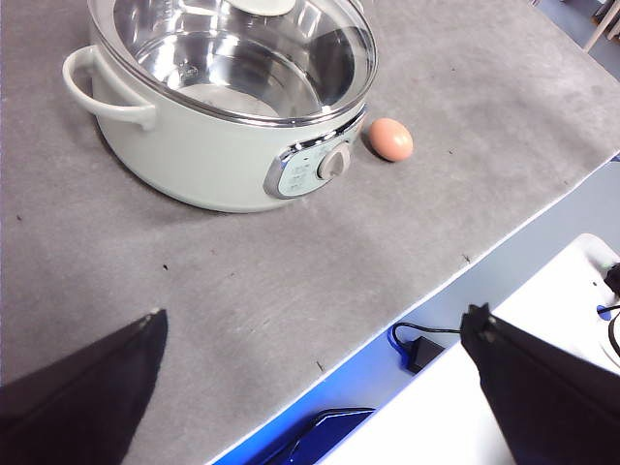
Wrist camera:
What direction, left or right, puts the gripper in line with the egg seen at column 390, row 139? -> right
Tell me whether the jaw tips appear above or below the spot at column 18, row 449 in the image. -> above
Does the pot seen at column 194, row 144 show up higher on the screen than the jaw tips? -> yes
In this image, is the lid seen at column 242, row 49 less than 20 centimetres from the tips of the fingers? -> no
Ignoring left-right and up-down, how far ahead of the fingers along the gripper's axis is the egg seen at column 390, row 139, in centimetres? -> 41.9
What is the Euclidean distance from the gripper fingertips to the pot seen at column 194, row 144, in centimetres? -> 24.0
